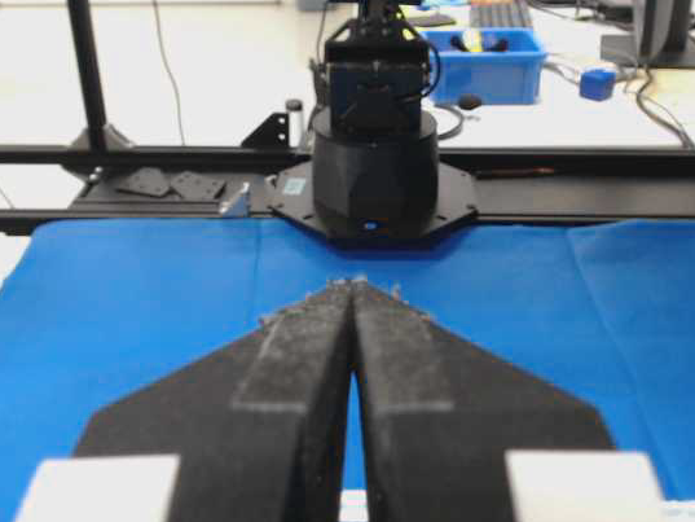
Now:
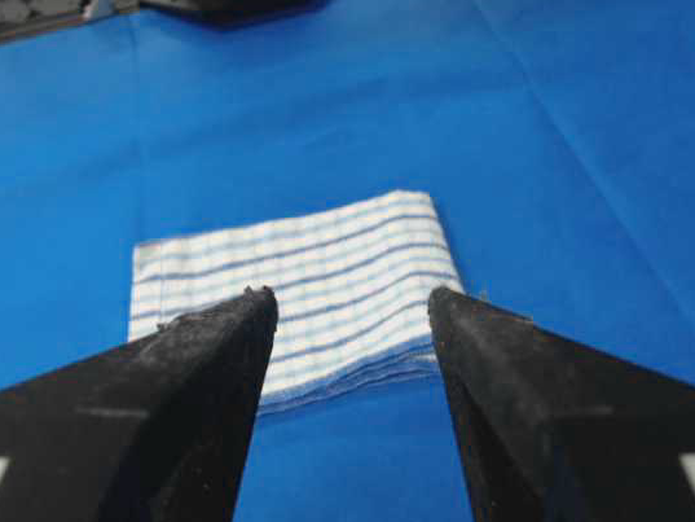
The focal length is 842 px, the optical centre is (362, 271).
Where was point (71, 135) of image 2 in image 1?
[183, 329]
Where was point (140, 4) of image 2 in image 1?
[273, 213]
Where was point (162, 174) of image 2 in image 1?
hidden
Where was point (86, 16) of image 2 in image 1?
[221, 211]
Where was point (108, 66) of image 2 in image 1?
[230, 266]
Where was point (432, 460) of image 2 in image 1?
out of view
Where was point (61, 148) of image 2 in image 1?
[170, 340]
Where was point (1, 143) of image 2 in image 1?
[115, 318]
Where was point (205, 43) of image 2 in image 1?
[326, 266]
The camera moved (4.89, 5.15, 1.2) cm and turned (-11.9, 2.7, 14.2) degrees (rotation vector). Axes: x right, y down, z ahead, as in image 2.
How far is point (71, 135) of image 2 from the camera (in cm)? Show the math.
Same point in image 1: (183, 329)
Lens distortion: small
Corrected for the turn = (183, 329) rotated by (11.9, -2.7, -14.2) degrees = (139, 203)
Shift in x = 139 - 71 = 68 px
Pixels from centre = 139 - 362 = -223 px
Depth = (focal length * move right - pixels from centre * move ahead) / shift = (842 * 4.89 - (-223) * 1.2) / 68 = (4117.38 - (-267.6)) / 68 = 4384.98 / 68 = 64.5 cm
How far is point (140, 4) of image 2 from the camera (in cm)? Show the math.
Same point in image 1: (273, 213)
Lens distortion: small
Corrected for the turn = (273, 213) rotated by (11.9, -2.7, -14.2) degrees = (195, 63)
Shift in y = 63 - 4 = 59 px
Pixels from centre = 63 - 271 = -208 px
Depth = (focal length * move down - pixels from centre * move ahead) / shift = (842 * 5.15 - (-208) * 1.2) / 59 = (4336.3 - (-249.6)) / 59 = 4585.9 / 59 = 77.7 cm
